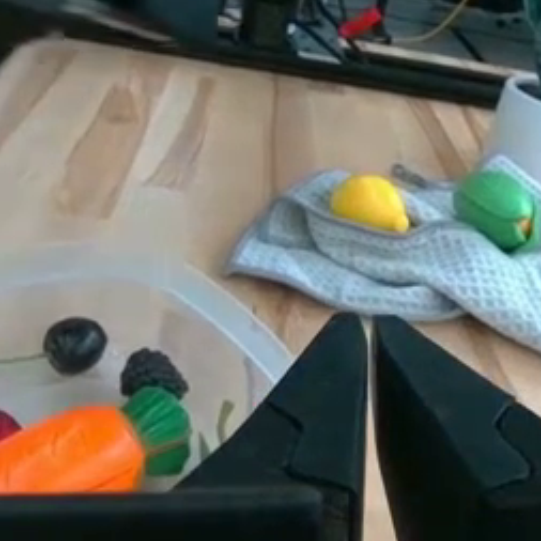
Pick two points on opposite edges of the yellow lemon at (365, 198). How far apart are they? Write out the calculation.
Physical size ≈ 4.3 cm
Endpoints: (335, 191), (403, 208)
Apparent size = √((403 - 335)² + (208 - 191)²) = 70 px
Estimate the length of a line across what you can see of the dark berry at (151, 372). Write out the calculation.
Physical size ≈ 2.3 cm
Endpoints: (123, 372), (180, 374)
Apparent size = √((180 - 123)² + (374 - 372)²) = 57 px
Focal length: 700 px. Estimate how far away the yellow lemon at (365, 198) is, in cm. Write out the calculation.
Distance = focal length × physical size / apparent size = 700 × 4.3 / 70 = 43.0 cm
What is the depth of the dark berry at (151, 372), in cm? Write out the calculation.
Distance = focal length × physical size / apparent size = 700 × 2.3 / 57 = 28.2 cm
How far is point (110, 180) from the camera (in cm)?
46.1
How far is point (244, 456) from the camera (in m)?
0.06
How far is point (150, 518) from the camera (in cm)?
3.5
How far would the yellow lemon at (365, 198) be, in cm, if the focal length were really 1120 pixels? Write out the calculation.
Distance = focal length × physical size / apparent size = 1120 × 4.3 / 70 = 68.8 cm
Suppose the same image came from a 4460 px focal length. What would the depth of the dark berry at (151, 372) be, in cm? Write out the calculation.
Distance = focal length × physical size / apparent size = 4460 × 2.3 / 57 = 180.0 cm
